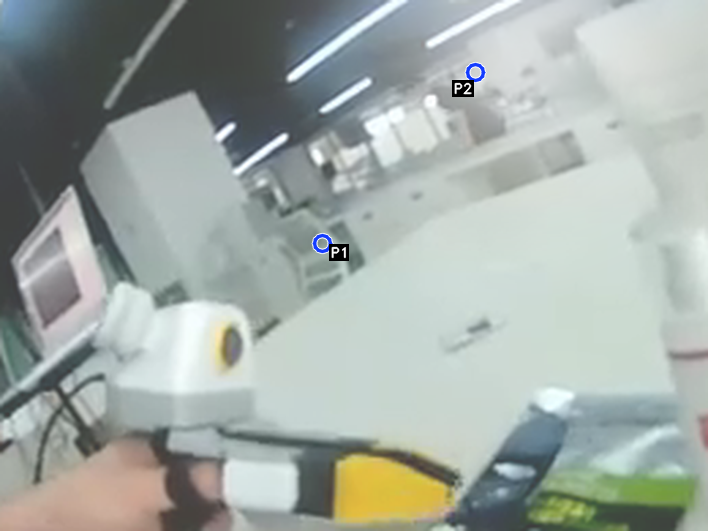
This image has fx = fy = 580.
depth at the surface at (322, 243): 3.8 m
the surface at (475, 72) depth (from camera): 5.4 m
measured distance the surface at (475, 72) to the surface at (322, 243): 2.8 m
